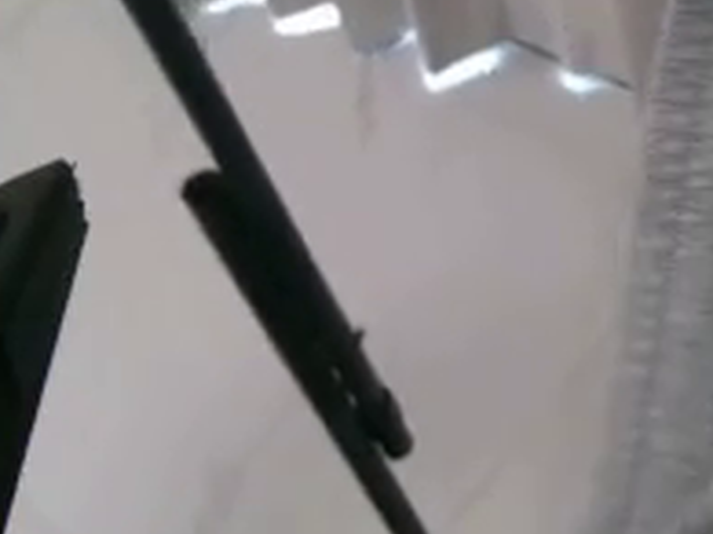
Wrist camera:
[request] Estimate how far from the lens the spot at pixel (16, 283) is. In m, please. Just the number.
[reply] 0.112
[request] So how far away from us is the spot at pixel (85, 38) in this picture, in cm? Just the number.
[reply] 201.5
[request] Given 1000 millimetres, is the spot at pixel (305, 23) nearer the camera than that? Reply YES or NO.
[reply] NO
